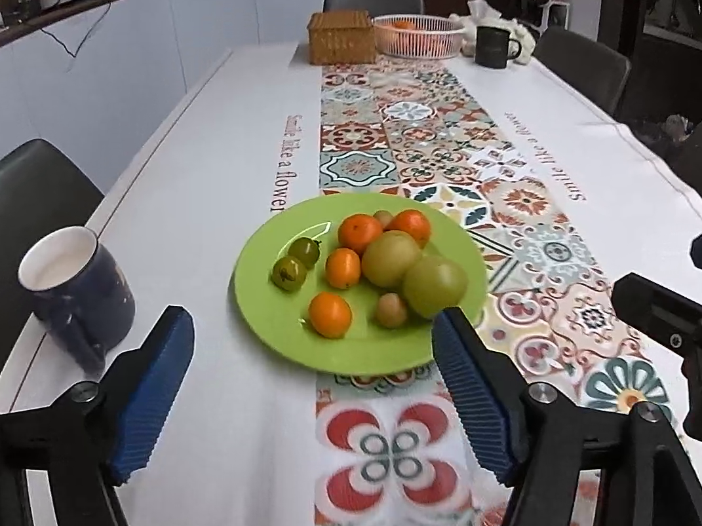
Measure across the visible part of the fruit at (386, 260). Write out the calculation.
Physical size ≈ 4.9 cm
Endpoints: (370, 281), (408, 234)
Size in pixels = sqrt((408 - 370)^2 + (281 - 234)^2) = 60 px
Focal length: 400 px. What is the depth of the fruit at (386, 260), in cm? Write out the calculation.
Depth = focal length * physical size / size in pixels = 400 * 4.9 / 60 = 32.7 cm
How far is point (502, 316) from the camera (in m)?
0.30
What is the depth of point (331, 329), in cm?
28.5
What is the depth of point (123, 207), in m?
0.48
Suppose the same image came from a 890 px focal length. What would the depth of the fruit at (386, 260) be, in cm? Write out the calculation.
Depth = focal length * physical size / size in pixels = 890 * 4.9 / 60 = 72.7 cm
